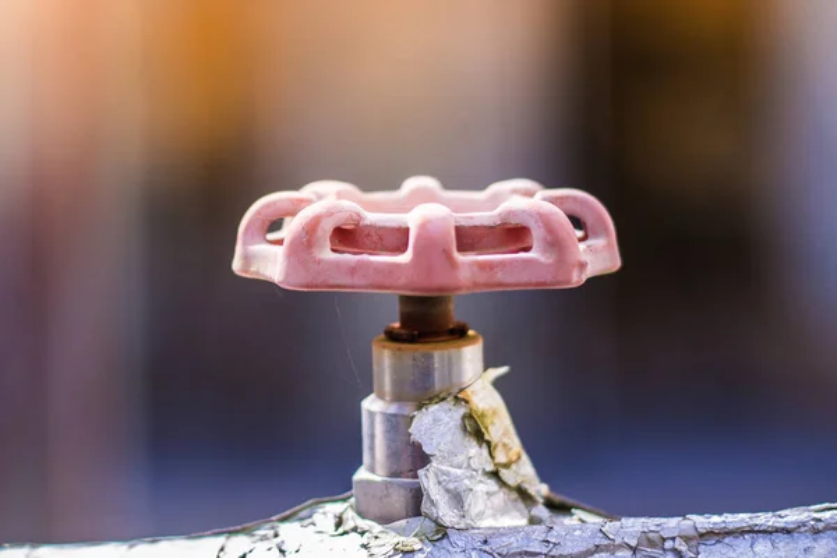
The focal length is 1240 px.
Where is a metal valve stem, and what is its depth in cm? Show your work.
Pixel: (406, 396)
Opposite edges: (373, 519), (442, 299)
Apparent size = sqrt((442 - 373)**2 + (519 - 299)**2) = 231 px
Physical size ~ 3.6 cm
Depth = focal length * physical size / apparent size = 1240 * 3.6 / 231 = 19.3 cm
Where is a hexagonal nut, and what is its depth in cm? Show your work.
Pixel: (385, 497)
Opposite edges: (353, 490), (420, 504)
Apparent size = sqrt((420 - 353)**2 + (504 - 490)**2) = 68 px
Physical size ~ 1.1 cm
Depth = focal length * physical size / apparent size = 1240 * 1.1 / 68 = 20.1 cm
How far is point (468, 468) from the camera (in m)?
0.189
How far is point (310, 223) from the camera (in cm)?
17.1
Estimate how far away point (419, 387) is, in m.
0.191
